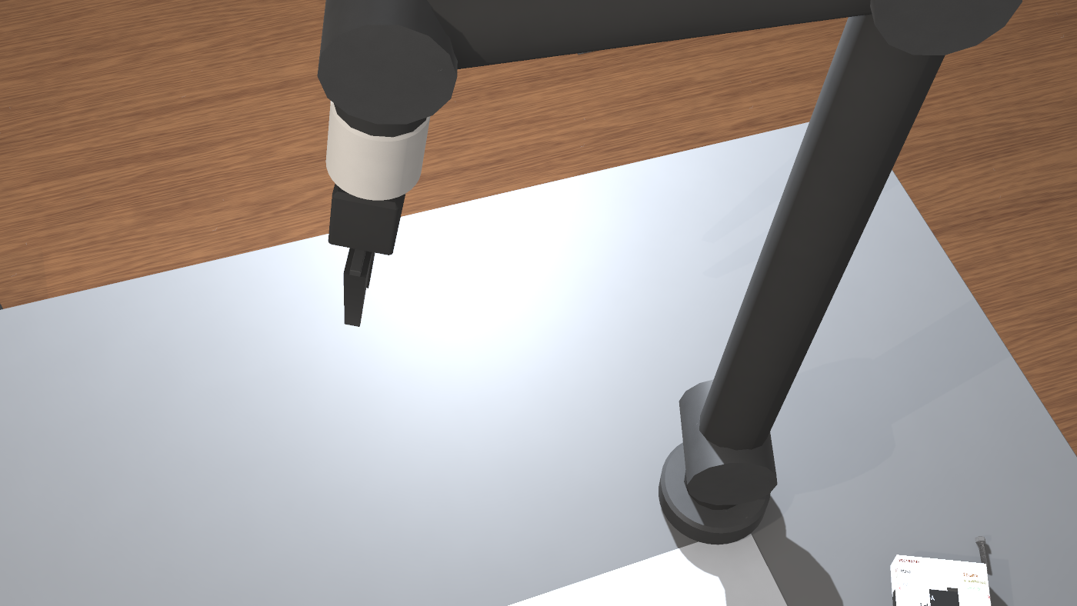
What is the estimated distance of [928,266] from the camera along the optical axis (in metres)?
1.575

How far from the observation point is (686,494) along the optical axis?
1345 millimetres

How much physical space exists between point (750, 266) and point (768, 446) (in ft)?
1.192

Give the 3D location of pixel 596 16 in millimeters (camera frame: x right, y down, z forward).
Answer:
(36, -178, 801)

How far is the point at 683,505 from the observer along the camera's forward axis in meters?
1.337

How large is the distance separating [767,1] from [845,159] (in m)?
0.164

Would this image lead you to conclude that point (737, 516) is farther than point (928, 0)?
Yes

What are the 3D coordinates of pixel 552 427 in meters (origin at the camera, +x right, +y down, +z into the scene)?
(0.016, 0.138, 1.430)

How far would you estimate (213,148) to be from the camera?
2.661 meters

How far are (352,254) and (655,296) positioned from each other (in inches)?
24.46

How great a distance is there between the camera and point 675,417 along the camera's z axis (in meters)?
1.442

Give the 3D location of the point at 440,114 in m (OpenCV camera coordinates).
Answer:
(-0.207, -0.397, 2.730)

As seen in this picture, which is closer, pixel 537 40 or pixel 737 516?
pixel 537 40

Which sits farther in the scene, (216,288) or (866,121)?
(216,288)

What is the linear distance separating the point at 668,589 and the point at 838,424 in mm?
284

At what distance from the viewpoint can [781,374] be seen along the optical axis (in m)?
1.128

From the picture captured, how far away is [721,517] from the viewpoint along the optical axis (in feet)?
4.365

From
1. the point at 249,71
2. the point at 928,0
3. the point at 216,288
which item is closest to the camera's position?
the point at 928,0

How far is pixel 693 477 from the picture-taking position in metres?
1.248

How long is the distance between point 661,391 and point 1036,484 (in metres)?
0.417

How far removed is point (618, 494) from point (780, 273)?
1.435ft

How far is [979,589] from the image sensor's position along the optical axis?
129.8cm

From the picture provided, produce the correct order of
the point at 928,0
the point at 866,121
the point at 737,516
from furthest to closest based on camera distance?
the point at 737,516 → the point at 866,121 → the point at 928,0
